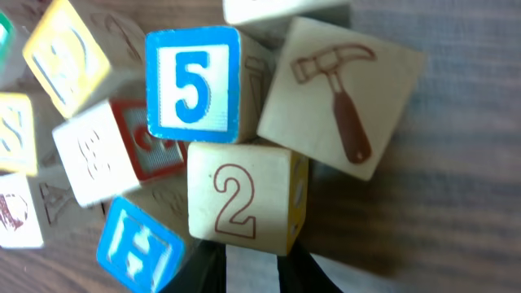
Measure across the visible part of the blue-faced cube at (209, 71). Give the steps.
Physical size: about 2.9 cm
Edges: (209, 27), (209, 141)
Size in the image = 141 - 27 = 114 px
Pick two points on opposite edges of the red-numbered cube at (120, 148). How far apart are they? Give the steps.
Physical size: about 3.0 cm
Edges: (103, 102), (136, 188)
Size in the image = sqrt((136 - 103)^2 + (188 - 102)^2) = 92 px
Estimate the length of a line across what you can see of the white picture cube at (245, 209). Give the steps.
Physical size: about 2.8 cm
Edges: (243, 245), (249, 145)
Size in the image = sqrt((249 - 243)^2 + (245 - 145)^2) = 100 px
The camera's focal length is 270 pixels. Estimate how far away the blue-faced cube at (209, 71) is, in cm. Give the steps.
Distance from the camera = focal length * physical size / size in the image = 270 * 2.9 / 114 = 6.9 cm
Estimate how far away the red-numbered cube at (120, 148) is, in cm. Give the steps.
Distance from the camera = focal length * physical size / size in the image = 270 * 3.0 / 92 = 8.8 cm
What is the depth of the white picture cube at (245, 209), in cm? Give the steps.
Distance from the camera = focal length * physical size / size in the image = 270 * 2.8 / 100 = 7.6 cm
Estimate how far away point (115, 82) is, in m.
0.089
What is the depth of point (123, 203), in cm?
8.8
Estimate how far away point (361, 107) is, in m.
0.060
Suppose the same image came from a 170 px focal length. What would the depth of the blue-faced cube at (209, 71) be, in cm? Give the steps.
Distance from the camera = focal length * physical size / size in the image = 170 * 2.9 / 114 = 4.3 cm
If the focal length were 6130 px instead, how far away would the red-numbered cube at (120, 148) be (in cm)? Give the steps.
Distance from the camera = focal length * physical size / size in the image = 6130 * 3.0 / 92 = 199.9 cm
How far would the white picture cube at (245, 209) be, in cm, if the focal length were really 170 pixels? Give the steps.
Distance from the camera = focal length * physical size / size in the image = 170 * 2.8 / 100 = 4.8 cm
